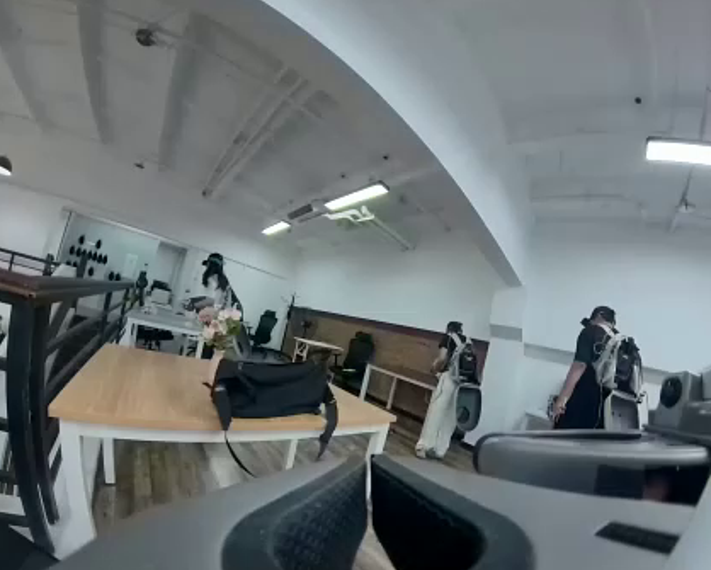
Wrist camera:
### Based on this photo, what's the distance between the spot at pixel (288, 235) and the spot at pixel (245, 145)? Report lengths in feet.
9.4 feet

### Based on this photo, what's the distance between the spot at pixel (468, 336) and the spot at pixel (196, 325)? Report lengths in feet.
11.1 feet

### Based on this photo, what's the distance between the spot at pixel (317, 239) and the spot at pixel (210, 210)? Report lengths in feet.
8.8 feet

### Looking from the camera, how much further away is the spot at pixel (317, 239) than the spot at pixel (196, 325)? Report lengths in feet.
11.4 feet

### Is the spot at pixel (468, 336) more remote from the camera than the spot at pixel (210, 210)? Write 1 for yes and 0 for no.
0

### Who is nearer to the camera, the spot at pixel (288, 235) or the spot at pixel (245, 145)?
the spot at pixel (245, 145)

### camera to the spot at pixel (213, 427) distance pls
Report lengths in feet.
1.9 feet

